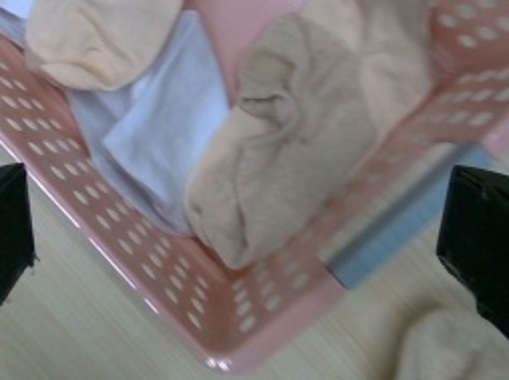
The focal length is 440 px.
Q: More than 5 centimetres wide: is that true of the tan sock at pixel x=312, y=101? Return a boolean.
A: true
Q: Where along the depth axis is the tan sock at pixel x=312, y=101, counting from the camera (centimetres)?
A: roughly 24.0 centimetres
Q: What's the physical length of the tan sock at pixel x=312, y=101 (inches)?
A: roughly 5.2 inches
